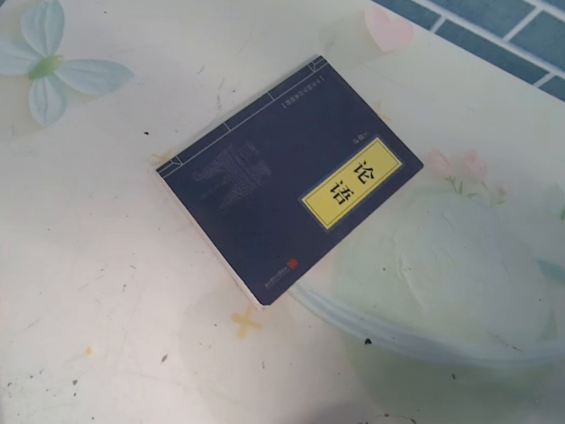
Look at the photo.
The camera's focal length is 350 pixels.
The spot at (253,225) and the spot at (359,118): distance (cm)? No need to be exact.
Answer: About 14 centimeters
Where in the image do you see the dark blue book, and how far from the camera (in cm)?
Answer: (289,180), 29 centimeters
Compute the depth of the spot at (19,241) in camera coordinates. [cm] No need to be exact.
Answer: About 22 centimeters
